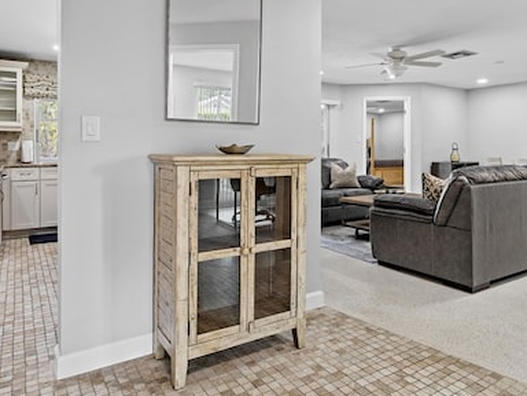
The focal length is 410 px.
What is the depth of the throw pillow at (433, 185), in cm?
365.6
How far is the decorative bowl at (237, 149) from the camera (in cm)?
224.0
